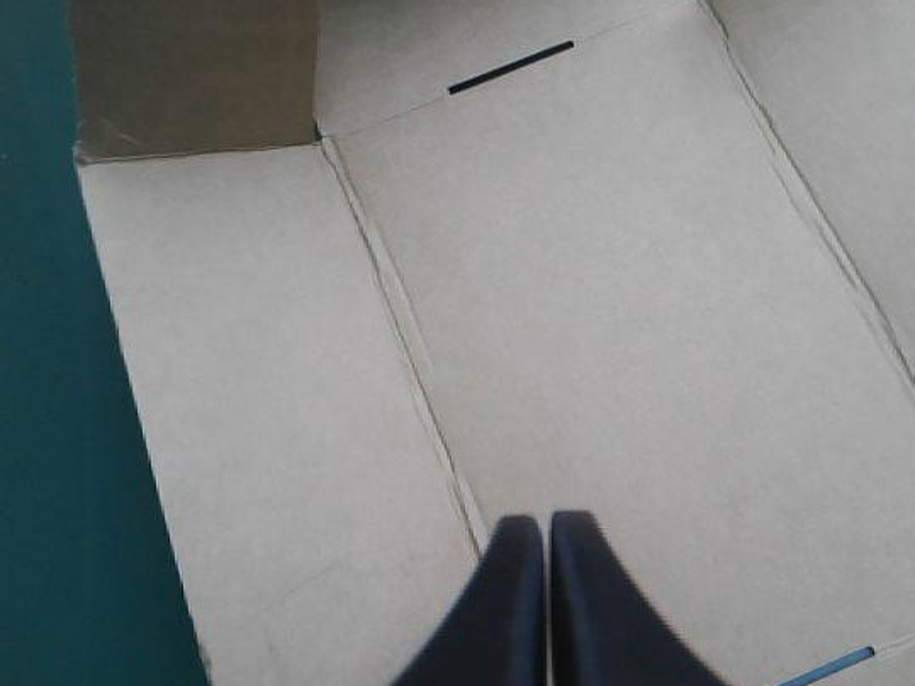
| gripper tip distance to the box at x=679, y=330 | 22.8 cm |
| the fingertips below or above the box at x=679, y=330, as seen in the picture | below |
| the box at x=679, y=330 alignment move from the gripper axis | right: 5.8 cm / down: 3.8 cm |
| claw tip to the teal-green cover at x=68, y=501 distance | 29.3 cm |
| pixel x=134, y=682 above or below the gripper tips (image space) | below |
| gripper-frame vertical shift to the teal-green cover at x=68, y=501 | down: 10.4 cm |
